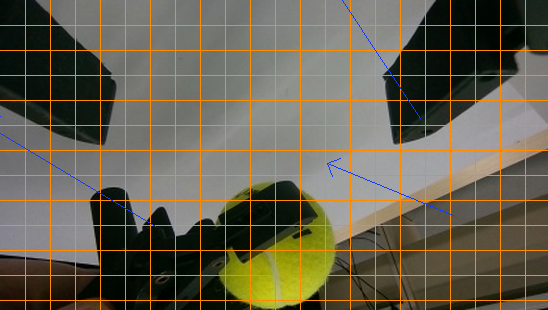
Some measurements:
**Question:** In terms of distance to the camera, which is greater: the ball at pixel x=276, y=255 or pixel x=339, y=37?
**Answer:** pixel x=339, y=37

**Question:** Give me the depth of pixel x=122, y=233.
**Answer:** 177mm

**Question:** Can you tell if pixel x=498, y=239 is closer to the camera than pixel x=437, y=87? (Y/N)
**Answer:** N

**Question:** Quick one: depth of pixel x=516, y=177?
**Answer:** 1787mm

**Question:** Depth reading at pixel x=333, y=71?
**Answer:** 234mm

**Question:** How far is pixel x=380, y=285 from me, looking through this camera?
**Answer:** 1414mm

